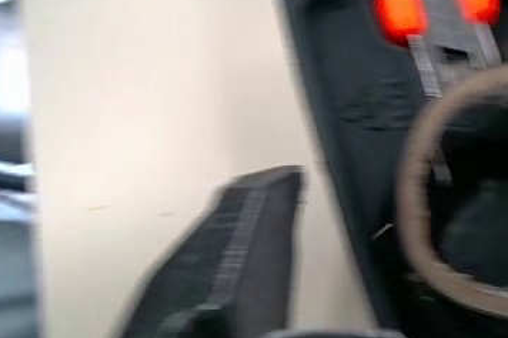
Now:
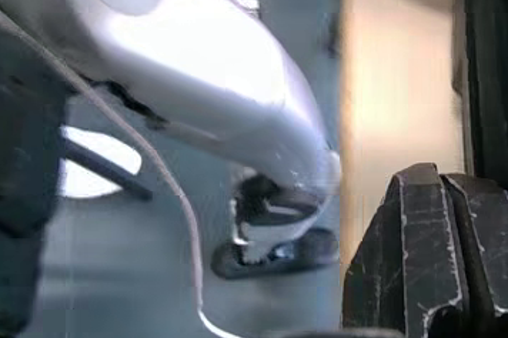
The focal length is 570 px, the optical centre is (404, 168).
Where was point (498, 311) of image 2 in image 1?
on the gripper
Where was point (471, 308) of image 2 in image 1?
on the gripper
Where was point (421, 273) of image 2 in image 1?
on the gripper
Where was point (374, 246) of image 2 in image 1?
on the gripper
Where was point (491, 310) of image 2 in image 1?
on the gripper
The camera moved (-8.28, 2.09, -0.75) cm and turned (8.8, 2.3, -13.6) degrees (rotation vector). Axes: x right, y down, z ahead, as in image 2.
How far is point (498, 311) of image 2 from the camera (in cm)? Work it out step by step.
Match in image 1: it moves with the camera, so can't triangulate
Depth by eye ≈ 6.1 cm
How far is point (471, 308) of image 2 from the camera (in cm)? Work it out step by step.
Match in image 1: it moves with the camera, so can't triangulate
Depth by eye ≈ 6.4 cm
